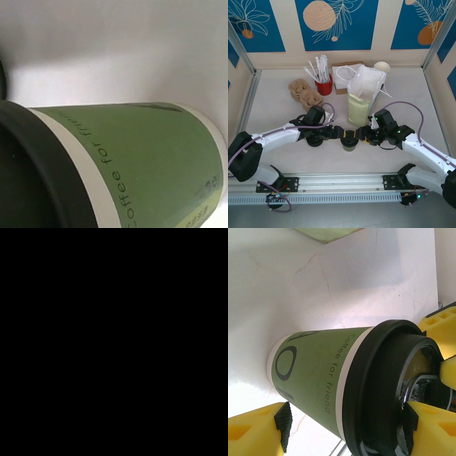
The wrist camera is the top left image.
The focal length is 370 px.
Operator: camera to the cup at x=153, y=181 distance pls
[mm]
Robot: 116 millimetres
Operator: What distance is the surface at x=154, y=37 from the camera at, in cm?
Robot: 19.5 centimetres
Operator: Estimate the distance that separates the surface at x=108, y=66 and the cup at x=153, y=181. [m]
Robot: 0.113 metres
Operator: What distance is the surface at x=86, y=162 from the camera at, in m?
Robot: 0.098 metres
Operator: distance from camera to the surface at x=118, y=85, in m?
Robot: 0.214 metres
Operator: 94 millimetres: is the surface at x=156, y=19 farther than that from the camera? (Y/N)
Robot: Y
